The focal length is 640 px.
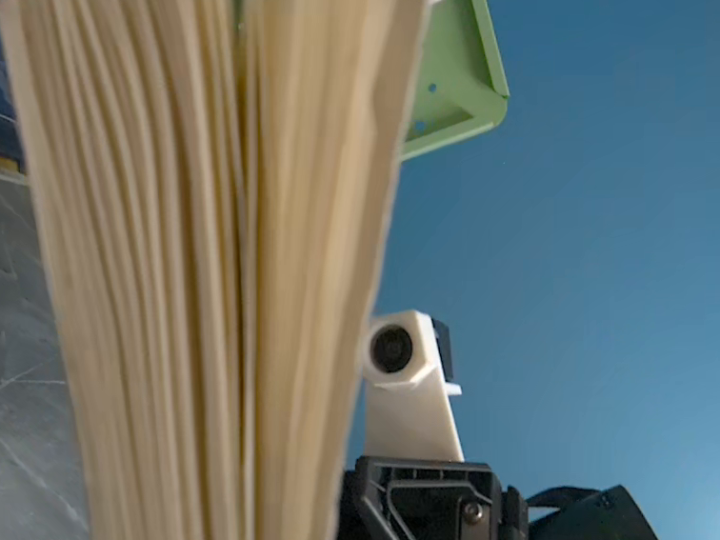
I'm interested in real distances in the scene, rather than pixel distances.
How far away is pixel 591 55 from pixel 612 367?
30.4 cm

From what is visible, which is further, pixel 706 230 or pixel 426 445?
pixel 706 230

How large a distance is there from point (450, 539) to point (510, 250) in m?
0.518

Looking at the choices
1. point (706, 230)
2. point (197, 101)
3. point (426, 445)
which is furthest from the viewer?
point (706, 230)

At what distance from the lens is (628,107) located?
75.2 centimetres

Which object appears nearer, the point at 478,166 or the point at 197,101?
the point at 197,101

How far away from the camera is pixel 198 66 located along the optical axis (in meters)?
0.057

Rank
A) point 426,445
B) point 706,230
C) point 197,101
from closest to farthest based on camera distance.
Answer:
1. point 197,101
2. point 426,445
3. point 706,230

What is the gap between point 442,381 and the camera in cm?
31.0

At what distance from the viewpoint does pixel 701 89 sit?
746 mm

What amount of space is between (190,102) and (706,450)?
0.748 m

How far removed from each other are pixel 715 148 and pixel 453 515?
59.9cm

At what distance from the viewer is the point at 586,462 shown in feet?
2.308

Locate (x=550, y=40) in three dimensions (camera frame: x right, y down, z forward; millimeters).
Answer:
(189, -220, 771)

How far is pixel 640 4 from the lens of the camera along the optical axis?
765 mm

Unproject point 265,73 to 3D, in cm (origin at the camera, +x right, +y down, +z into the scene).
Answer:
(-0.9, -1.6, 5.9)

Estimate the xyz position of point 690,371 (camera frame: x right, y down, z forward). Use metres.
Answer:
(0.316, 0.101, 0.707)

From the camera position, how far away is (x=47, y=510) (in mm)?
388

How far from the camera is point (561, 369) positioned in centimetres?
72.0

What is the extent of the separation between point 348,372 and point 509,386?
0.690 metres

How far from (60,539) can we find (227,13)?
17.02 inches

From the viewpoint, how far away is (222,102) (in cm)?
5.8
